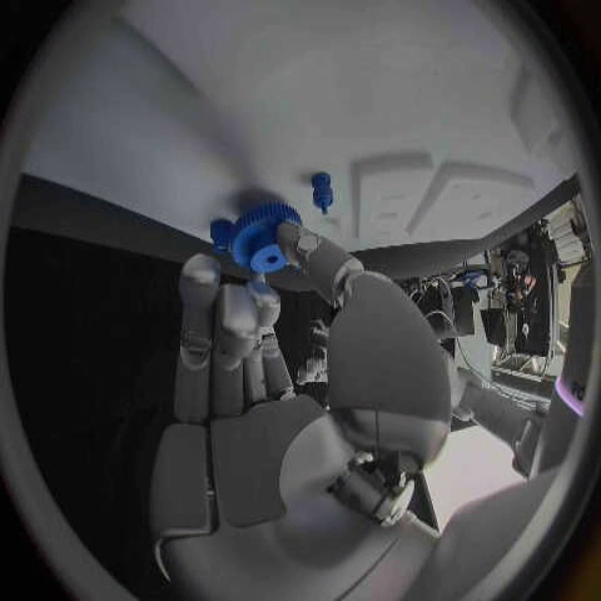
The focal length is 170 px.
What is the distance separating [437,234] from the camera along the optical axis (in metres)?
0.177

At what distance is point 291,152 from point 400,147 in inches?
2.56

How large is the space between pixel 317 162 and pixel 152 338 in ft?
1.803

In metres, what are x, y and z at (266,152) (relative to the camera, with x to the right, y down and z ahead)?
(-0.017, -0.068, 0.081)

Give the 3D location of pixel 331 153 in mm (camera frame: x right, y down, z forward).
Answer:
(21, -70, 85)

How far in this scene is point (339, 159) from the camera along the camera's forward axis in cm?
8.9

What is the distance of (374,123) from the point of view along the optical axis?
6.1cm

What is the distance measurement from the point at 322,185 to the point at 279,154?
0.106ft

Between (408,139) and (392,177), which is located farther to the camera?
(392,177)

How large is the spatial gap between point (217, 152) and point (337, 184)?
0.084 meters

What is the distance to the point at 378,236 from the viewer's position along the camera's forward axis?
0.188m

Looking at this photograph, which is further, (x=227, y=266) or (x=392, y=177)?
(x=227, y=266)

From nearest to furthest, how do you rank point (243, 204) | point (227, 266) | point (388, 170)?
point (388, 170), point (243, 204), point (227, 266)

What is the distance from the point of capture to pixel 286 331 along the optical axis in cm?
120.6

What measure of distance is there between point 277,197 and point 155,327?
1.664 ft

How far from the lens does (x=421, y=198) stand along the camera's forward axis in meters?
0.108

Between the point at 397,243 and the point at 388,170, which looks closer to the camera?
the point at 388,170

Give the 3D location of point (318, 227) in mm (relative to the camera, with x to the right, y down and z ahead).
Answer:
(25, -64, 176)

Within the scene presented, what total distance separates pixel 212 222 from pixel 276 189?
7.0cm

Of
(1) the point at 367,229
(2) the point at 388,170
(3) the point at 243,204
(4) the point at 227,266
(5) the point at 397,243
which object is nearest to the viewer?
(2) the point at 388,170

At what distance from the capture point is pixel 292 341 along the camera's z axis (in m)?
1.294

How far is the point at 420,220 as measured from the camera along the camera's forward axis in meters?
0.143

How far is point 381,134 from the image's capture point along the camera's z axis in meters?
0.067
